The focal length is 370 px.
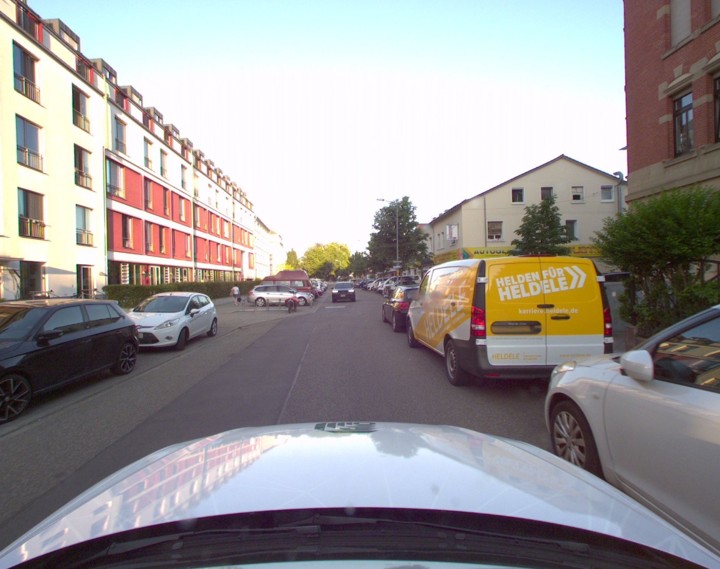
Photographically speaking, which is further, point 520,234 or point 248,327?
point 520,234

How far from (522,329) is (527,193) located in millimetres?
32275

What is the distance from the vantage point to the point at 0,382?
4.44m

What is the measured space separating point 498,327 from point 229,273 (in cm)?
5120

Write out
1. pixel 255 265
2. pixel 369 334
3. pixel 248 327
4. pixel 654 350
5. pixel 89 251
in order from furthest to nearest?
1. pixel 255 265
2. pixel 89 251
3. pixel 248 327
4. pixel 369 334
5. pixel 654 350

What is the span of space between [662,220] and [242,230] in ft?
194

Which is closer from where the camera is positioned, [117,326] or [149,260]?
[117,326]

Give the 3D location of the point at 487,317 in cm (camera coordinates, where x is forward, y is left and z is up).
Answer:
(487, -162, -41)

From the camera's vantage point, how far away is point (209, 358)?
8.42 metres

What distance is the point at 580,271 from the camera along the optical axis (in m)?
5.03

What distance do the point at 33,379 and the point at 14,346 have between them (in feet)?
1.83

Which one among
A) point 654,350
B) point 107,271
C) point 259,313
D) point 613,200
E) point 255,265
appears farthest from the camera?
point 255,265

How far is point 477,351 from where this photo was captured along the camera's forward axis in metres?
4.76

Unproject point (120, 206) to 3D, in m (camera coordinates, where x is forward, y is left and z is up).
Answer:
(25.81, 17.20, 5.52)

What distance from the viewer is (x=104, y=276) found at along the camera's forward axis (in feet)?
77.5

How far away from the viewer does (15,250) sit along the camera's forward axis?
667 inches

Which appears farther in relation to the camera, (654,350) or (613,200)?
(613,200)

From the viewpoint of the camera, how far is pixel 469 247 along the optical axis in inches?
1302

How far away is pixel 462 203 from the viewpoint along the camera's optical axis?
108 feet

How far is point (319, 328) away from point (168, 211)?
27487mm

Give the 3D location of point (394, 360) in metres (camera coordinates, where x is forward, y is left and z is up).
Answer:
(7.37, -0.65, -1.47)

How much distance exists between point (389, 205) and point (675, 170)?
25.0 meters

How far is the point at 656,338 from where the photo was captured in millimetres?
2342
